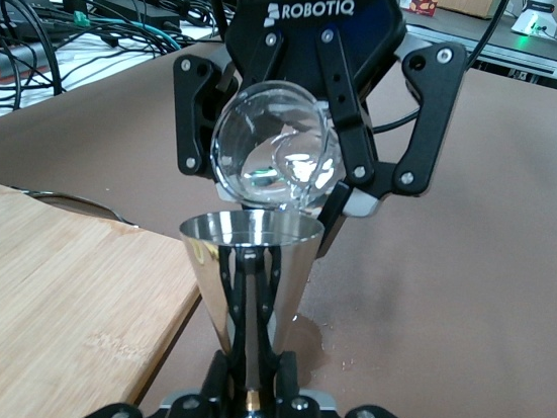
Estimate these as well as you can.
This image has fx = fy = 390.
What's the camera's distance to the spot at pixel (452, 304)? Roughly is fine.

Depth: 30 centimetres.

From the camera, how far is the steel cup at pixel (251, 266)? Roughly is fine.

I'd say 11 centimetres.

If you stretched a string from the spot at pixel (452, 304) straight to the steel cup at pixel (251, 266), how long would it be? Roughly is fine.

Around 24 centimetres, point to point.

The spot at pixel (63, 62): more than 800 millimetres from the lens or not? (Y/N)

N

